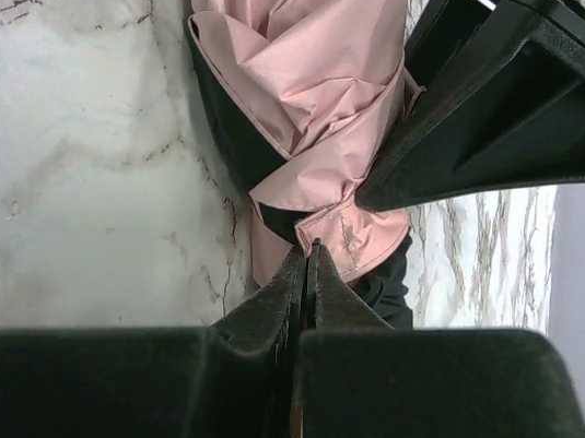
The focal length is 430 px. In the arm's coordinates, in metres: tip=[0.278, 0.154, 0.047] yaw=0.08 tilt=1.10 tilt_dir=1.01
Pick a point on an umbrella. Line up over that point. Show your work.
Umbrella: pixel (296, 24)
Where the gripper would land: (259, 247)
Error right in the image ≈ -0.017 m, after correcting for the viewing angle (in raw pixels, the point is right of the landing spot)
Error up in the image ≈ 0.072 m
Image right, in the arm's axes = (cos(yaw), sin(yaw)) = (cos(0.08), sin(0.08)) = (0.997, 0.080)
Image up, in the arm's axes = (-sin(yaw), cos(yaw)) = (-0.080, 0.997)
Move = error right · image right + error up · image up = -0.017 · (0.997, 0.080) + 0.072 · (-0.080, 0.997) = (-0.023, 0.070) m
New position = tip + move = (0.278, 0.154) + (-0.023, 0.070) = (0.255, 0.224) m
Length of the move = √((-0.023)² + 0.070²) = 0.074 m
Lined up before moving (within 0.02 m)? 0.074 ≥ 0.02, so no
